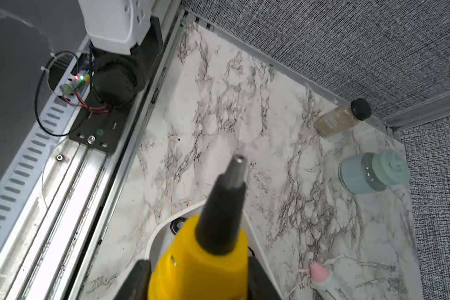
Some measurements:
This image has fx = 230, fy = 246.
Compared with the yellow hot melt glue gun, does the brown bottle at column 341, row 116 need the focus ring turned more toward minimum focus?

No.

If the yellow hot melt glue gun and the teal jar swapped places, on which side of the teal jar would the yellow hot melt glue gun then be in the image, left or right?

Right.

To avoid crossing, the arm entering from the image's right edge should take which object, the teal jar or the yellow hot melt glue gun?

The teal jar.

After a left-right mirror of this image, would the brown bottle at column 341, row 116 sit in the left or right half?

Left.

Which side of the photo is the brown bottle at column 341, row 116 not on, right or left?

Left.

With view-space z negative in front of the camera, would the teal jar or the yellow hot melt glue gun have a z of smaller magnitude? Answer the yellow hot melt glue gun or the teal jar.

The yellow hot melt glue gun.

